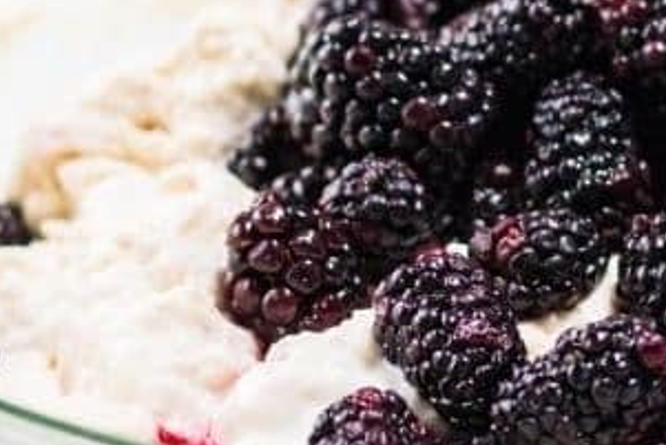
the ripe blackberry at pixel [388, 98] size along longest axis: 2.7 centimeters
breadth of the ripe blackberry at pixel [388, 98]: 1.7 centimeters
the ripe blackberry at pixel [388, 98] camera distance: 54.1 centimeters
